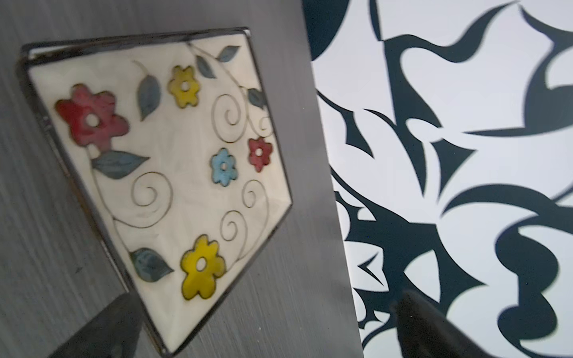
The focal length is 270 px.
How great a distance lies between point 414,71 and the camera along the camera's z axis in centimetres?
45.4

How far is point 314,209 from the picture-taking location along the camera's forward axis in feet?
1.60

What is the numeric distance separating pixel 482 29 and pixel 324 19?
0.780 feet

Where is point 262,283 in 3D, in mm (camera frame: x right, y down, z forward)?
(-33, 124, 354)

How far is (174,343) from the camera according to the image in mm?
206

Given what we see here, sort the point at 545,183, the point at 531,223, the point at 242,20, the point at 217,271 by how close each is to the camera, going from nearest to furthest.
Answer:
the point at 217,271
the point at 242,20
the point at 545,183
the point at 531,223

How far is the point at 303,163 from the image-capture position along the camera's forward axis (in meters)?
0.45

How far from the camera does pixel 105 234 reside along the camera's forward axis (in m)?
0.16

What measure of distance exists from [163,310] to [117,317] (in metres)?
0.14

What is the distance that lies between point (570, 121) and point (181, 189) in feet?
1.70

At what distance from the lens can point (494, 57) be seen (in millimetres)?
403

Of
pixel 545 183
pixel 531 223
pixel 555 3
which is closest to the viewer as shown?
pixel 555 3

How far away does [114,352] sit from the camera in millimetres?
82

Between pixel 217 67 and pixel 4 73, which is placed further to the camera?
pixel 217 67

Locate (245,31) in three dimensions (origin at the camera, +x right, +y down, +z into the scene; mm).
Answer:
(-46, -153, 282)

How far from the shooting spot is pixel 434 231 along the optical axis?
21.72 inches

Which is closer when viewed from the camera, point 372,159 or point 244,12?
point 244,12

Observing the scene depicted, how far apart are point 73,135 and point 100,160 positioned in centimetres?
2.0

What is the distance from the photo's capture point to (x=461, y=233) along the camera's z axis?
53.1 cm

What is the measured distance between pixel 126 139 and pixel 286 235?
0.28m

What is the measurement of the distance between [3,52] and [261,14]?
0.29m

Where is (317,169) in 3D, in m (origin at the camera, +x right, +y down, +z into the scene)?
(0.055, -0.018, 0.499)

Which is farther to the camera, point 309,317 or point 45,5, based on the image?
point 309,317
